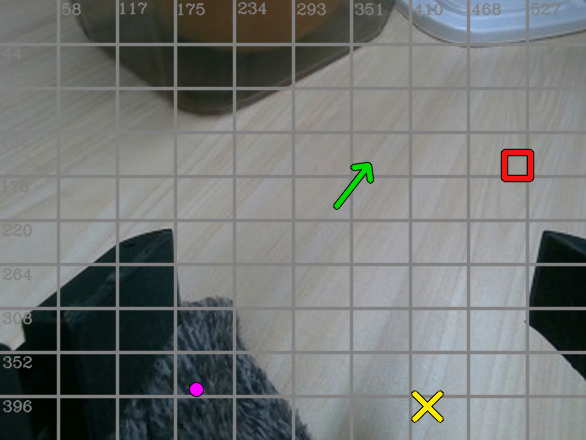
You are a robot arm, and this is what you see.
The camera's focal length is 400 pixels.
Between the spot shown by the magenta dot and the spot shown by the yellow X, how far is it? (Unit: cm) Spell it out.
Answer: nine centimetres
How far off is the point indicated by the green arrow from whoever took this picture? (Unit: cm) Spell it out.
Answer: twenty-one centimetres
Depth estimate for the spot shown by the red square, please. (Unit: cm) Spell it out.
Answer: twenty-three centimetres
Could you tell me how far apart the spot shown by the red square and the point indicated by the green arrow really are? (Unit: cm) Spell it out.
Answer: nine centimetres
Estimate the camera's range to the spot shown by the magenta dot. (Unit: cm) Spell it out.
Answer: eleven centimetres
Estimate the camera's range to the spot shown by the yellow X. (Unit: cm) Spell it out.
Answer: fourteen centimetres
